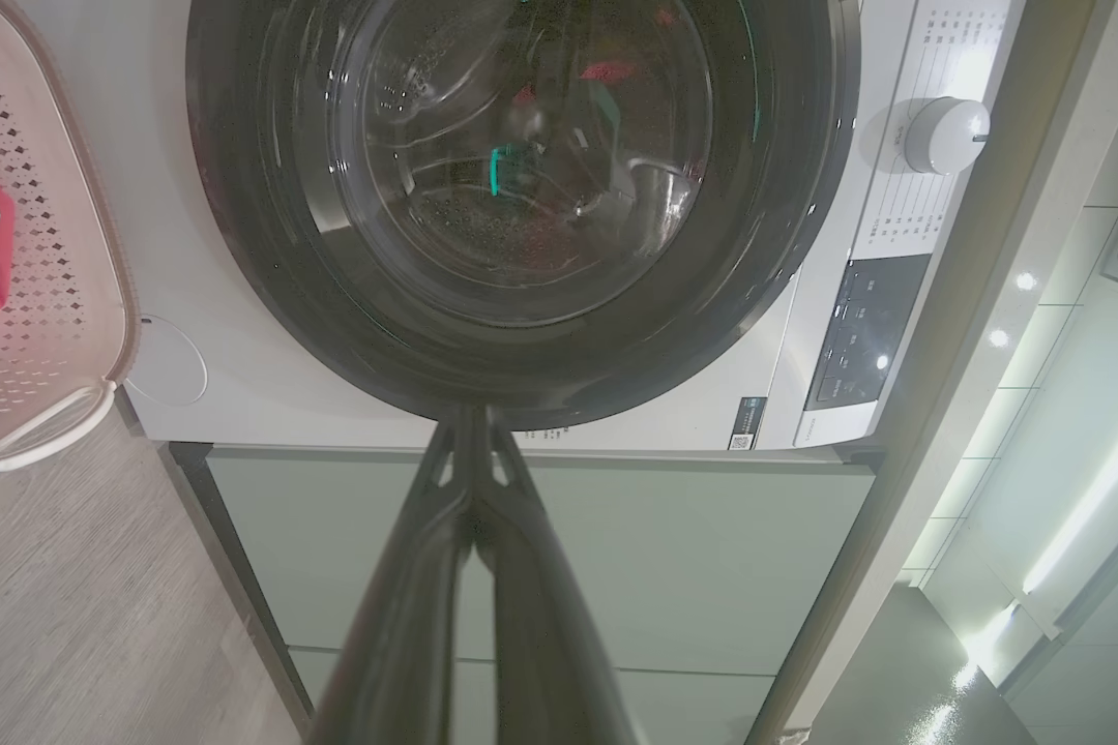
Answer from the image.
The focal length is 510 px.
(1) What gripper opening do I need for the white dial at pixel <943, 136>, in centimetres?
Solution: Approximately 5.9 cm.
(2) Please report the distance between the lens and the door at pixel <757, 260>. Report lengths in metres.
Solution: Approximately 0.408 m.
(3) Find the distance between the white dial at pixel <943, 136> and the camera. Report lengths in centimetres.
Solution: Approximately 37.6 cm.
